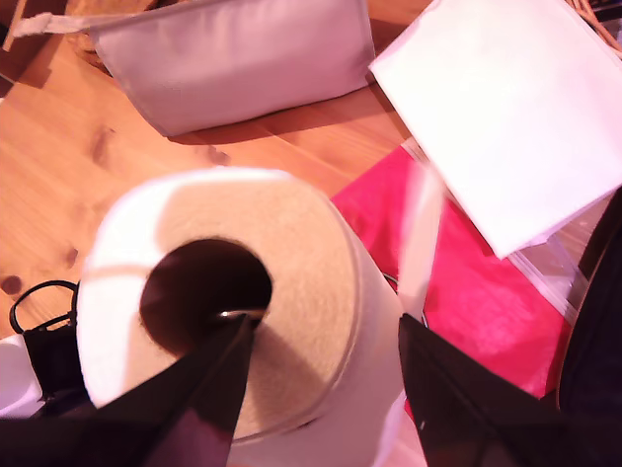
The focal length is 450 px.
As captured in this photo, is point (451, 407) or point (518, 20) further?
point (518, 20)

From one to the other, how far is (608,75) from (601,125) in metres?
0.035

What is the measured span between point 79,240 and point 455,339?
43.4 cm

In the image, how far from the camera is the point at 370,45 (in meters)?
0.438

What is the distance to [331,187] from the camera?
1.551 feet

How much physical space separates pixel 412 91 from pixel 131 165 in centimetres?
34.0

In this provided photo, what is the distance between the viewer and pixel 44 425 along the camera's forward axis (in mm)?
58

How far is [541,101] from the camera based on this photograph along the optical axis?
13.56 inches

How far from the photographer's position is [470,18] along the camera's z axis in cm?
38.0

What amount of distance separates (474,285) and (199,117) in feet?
1.110

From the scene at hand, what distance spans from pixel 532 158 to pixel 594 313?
5.07 inches

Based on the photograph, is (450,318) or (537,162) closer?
(537,162)

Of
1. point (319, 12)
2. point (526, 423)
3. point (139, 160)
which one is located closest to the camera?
point (526, 423)

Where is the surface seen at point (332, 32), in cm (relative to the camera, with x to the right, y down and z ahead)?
(2.0, -18.5, 41.3)

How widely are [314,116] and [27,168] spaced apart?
0.382 m

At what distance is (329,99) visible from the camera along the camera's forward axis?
1.646 ft

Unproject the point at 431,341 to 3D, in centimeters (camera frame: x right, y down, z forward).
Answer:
(3.0, 2.7, 11.0)

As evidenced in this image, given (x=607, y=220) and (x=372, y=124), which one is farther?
(x=372, y=124)

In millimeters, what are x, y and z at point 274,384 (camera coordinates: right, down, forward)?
(-10, 42, 125)

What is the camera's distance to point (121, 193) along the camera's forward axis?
537 mm

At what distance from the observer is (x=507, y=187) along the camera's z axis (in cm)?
36.3

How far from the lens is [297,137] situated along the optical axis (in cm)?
49.9

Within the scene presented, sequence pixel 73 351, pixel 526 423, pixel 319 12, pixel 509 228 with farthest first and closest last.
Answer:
pixel 319 12 → pixel 509 228 → pixel 73 351 → pixel 526 423
